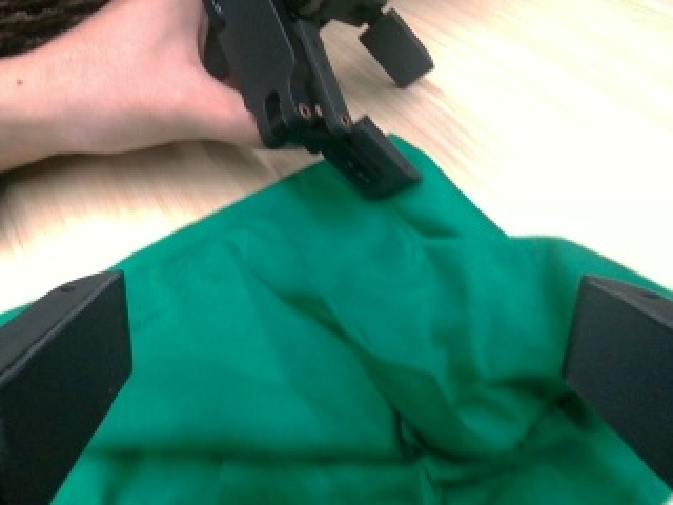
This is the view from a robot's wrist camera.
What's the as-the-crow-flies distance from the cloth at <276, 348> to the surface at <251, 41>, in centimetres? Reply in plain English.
Just about 11.5 cm.
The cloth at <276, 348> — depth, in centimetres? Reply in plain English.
Close to 16.3 cm.
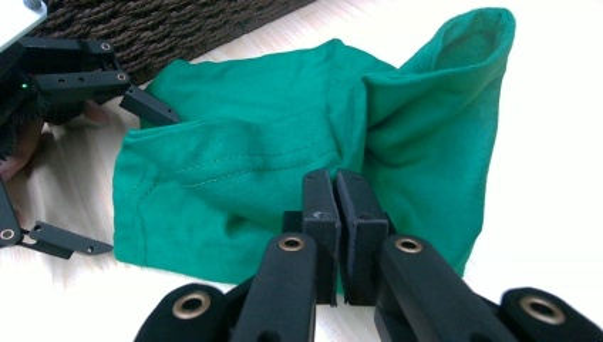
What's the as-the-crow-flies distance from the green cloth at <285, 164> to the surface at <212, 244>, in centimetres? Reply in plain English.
Just about 6.4 cm.
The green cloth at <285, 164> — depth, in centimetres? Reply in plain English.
Close to 18.9 cm.
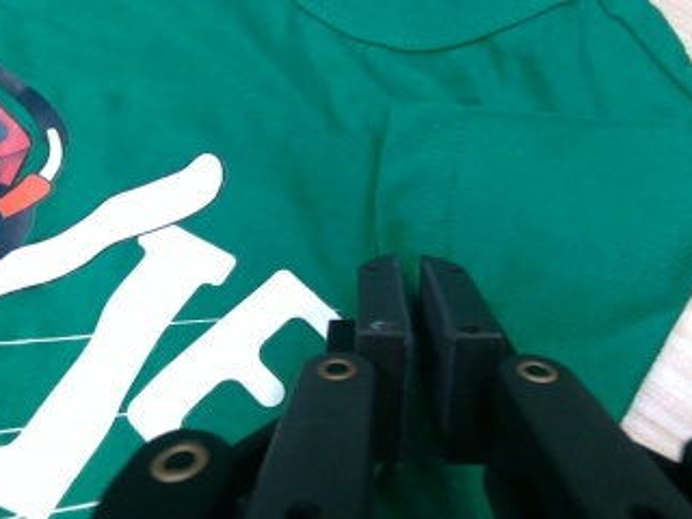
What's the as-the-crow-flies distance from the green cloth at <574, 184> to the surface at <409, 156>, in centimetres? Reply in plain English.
Just about 4.2 cm.
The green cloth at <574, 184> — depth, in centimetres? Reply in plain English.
Close to 11.2 cm.
